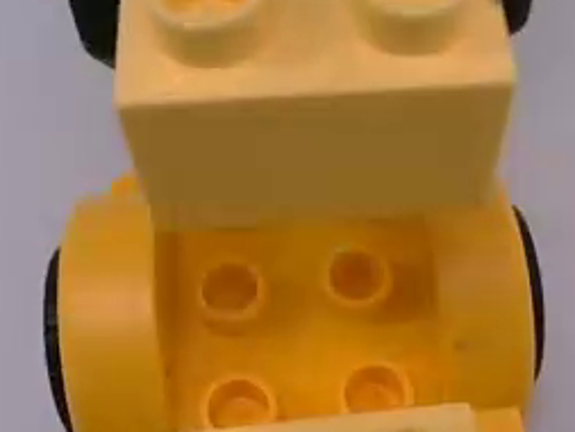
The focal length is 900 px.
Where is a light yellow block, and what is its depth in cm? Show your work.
Location: (317, 69)
Edge pixels: (122, 29), (501, 12)
Span in the image = sqrt((501 - 122)^2 + (29 - 12)^2) = 379 px
Physical span: about 3.0 cm
Distance from the camera = focal length * physical span / span in the image = 900 * 3.0 / 379 = 7.1 cm
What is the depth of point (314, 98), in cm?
6.9
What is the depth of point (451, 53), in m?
0.070
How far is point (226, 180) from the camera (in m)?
0.076
